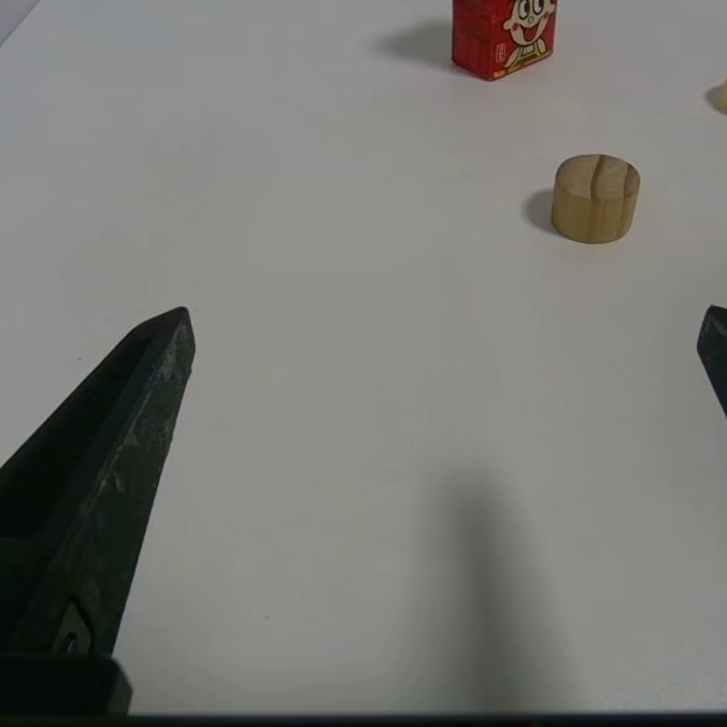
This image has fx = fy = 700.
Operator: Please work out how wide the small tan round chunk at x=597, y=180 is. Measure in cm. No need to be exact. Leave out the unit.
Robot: 3
